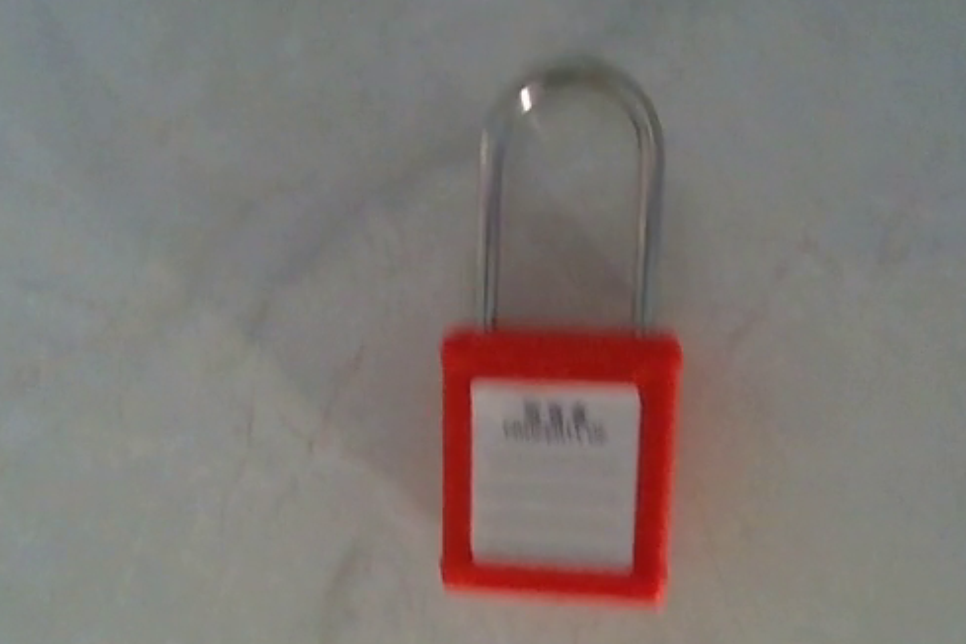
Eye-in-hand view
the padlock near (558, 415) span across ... 3.6 centimetres
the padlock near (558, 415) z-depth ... 12.4 centimetres
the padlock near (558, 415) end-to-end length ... 9.1 centimetres
